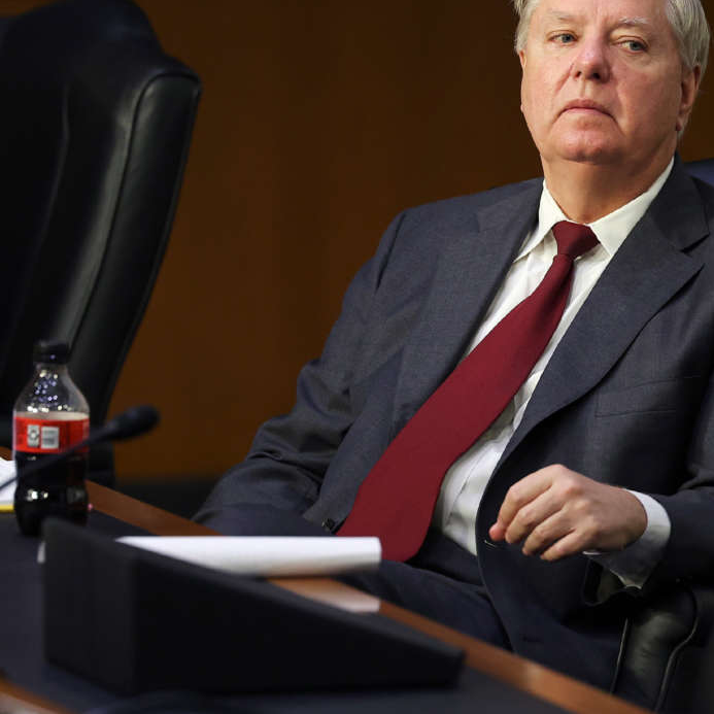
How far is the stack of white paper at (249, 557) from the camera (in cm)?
563.0
